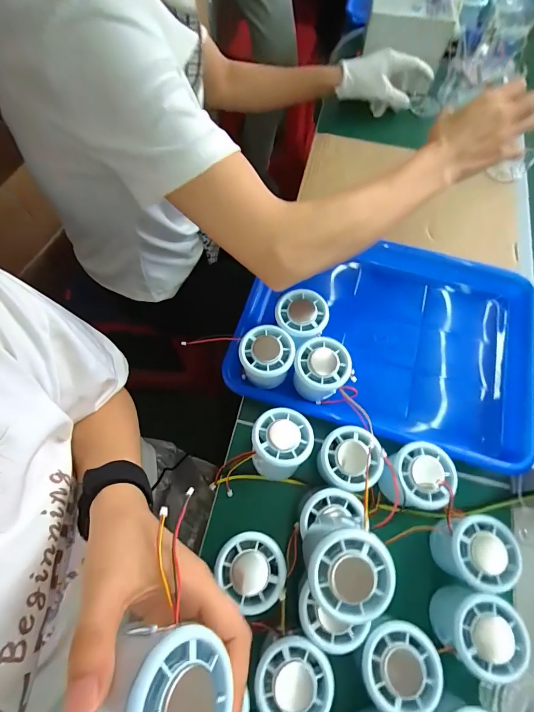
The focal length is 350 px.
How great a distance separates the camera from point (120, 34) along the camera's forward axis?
25.4 cm

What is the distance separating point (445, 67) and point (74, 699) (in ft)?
2.847

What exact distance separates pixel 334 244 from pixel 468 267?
0.732 ft

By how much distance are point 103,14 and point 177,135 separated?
0.083m

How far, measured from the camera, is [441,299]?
0.459 m

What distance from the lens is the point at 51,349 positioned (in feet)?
0.912

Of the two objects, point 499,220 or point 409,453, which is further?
point 499,220

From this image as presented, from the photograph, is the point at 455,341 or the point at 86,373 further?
the point at 455,341

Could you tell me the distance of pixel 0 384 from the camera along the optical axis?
227 mm

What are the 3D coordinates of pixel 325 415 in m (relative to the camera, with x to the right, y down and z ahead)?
(0.062, 0.063, 0.368)

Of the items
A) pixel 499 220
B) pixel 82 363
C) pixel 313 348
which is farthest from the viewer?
pixel 499 220

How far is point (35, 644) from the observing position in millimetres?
235

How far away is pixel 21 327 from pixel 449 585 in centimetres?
43.4

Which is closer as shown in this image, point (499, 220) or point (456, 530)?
point (456, 530)

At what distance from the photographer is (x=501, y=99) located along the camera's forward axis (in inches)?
13.89

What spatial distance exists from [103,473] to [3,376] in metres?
0.097

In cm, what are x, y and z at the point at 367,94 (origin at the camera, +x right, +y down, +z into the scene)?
(15.9, -41.4, 55.7)

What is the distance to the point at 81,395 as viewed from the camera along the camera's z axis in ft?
1.027

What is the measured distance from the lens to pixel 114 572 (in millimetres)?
194

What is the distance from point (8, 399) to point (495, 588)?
396mm

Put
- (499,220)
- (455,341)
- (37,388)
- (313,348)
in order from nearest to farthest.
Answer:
(37,388)
(313,348)
(455,341)
(499,220)

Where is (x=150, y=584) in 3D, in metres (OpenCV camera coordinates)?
(-0.066, 0.129, 0.198)

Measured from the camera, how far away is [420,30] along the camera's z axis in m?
0.554
